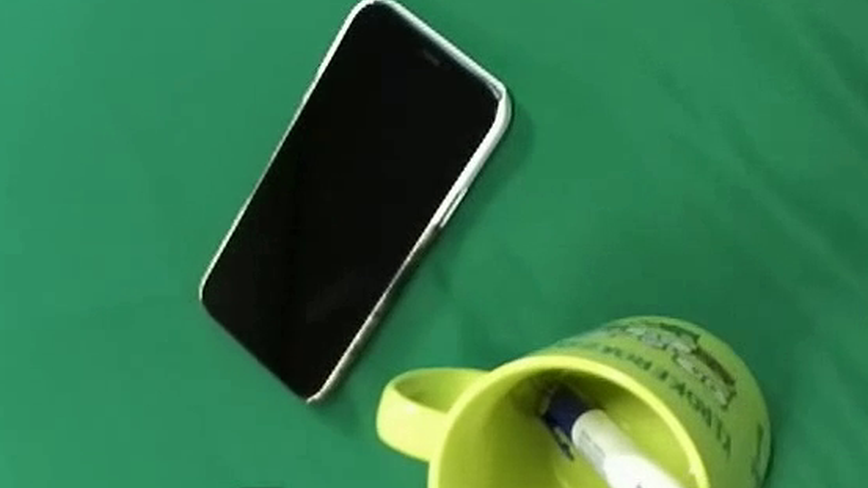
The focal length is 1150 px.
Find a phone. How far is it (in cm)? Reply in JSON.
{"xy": [399, 123], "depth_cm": 42.8}
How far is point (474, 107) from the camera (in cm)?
41.3
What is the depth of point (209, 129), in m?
0.476
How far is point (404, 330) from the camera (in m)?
0.451
